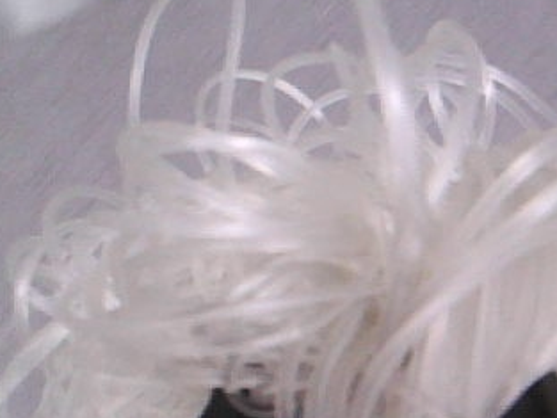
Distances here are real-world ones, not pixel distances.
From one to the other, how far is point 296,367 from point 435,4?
0.446 m

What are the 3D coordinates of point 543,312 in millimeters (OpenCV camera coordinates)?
(33, 13, 107)

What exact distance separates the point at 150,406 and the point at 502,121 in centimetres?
35.1

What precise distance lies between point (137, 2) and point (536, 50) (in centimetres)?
23.3

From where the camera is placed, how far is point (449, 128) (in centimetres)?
13.8

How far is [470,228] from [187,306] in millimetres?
41

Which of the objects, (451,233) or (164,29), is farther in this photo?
(164,29)

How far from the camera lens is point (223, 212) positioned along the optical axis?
13.4 centimetres

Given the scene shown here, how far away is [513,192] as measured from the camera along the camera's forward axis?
4.76 inches

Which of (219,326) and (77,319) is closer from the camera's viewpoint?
(219,326)

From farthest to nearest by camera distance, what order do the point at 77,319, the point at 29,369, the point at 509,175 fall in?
the point at 29,369 → the point at 77,319 → the point at 509,175

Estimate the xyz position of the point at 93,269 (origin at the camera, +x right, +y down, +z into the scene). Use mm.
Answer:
(-35, 11, 171)

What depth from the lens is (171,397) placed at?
0.139 meters

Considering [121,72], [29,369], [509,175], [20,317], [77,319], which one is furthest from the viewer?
[121,72]

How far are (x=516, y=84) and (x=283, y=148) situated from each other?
0.364 m

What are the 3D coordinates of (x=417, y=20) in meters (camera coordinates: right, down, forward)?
(0.082, -0.112, 0.511)

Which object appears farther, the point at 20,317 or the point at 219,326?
the point at 20,317

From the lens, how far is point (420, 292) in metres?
0.110

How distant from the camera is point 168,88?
1.605 feet

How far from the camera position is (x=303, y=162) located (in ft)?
0.457

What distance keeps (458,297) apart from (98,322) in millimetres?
60

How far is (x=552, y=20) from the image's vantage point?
50.7 centimetres

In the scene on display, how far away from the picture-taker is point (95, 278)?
0.166 metres
